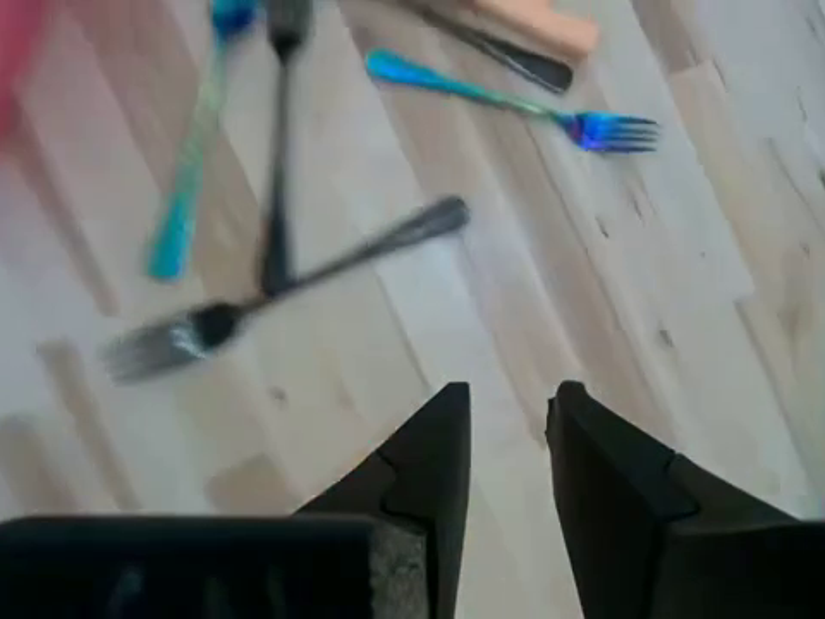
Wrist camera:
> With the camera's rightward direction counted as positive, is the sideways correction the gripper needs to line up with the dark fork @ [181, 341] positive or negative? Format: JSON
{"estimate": "negative"}
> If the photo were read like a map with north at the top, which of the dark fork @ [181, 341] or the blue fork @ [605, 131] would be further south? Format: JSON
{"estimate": "the dark fork"}
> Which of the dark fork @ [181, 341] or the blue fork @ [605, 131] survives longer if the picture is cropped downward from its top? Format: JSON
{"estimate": "the dark fork"}
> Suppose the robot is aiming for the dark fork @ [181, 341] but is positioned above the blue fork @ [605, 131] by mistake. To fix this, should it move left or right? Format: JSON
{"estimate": "left"}
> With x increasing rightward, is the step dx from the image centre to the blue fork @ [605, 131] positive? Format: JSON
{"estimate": "yes"}
